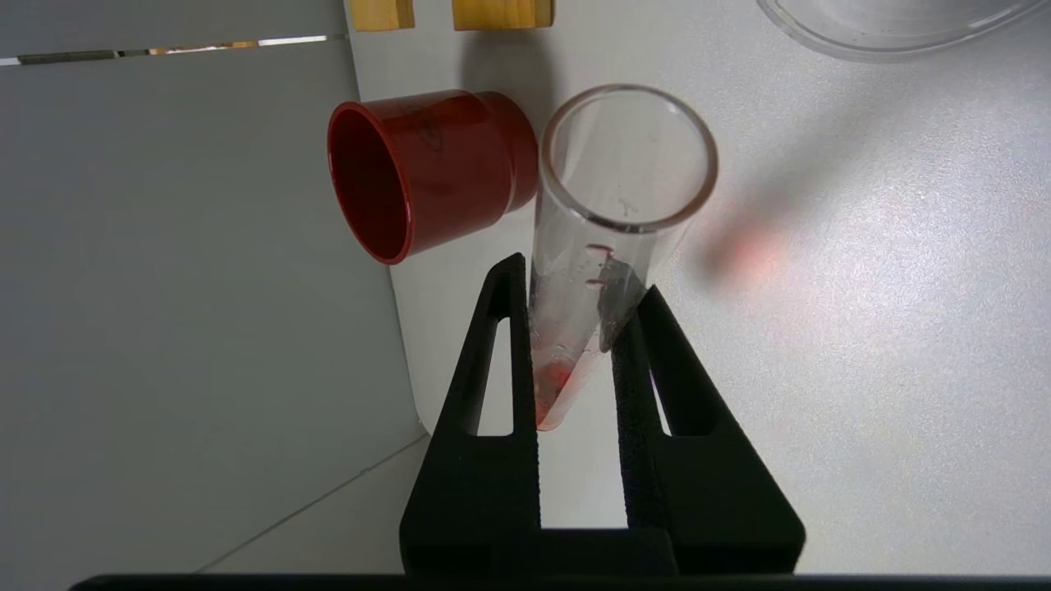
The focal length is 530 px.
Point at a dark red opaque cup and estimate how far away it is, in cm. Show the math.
Pixel: (432, 153)
Opposite edges: (426, 94), (443, 242)
Apparent size = √((443 - 426)² + (242 - 94)²) = 149 px
Actual size ≈ 7.5 cm
Depth = focal length × actual size / apparent size = 530 × 7.5 / 149 = 26.7 cm
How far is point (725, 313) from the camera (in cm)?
24.1
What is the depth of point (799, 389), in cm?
22.5
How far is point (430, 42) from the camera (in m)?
0.336
